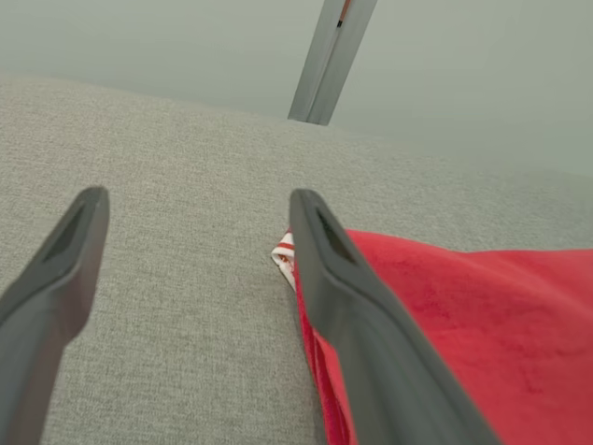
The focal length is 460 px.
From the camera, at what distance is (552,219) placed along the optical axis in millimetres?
441

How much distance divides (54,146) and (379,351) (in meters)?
0.309

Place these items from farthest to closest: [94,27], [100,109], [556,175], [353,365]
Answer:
1. [94,27]
2. [556,175]
3. [100,109]
4. [353,365]

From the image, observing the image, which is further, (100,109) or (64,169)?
(100,109)

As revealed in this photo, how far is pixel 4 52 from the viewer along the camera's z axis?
0.643 m

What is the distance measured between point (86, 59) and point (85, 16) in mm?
70

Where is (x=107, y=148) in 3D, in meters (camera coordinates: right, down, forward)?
(-0.142, -0.057, 0.325)

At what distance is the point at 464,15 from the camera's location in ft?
2.448

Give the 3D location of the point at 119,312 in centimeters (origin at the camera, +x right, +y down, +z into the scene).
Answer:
(-8.7, 4.6, 21.9)

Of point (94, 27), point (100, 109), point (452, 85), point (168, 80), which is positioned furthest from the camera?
point (452, 85)

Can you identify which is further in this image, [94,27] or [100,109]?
[94,27]

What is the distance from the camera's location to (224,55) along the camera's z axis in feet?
2.348

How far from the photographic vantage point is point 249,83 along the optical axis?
75.4cm

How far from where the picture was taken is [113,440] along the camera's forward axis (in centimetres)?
17.9

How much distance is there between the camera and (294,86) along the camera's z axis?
773 mm

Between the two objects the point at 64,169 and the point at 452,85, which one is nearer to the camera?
the point at 64,169

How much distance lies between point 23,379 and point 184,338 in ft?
0.545

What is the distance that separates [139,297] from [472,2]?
0.719 meters

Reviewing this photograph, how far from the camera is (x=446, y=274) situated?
250mm

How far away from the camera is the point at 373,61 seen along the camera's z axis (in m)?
0.769

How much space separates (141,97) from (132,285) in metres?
0.265

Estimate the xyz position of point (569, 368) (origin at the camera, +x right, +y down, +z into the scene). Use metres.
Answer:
(0.127, 0.069, 0.255)

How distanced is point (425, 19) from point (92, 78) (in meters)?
0.541
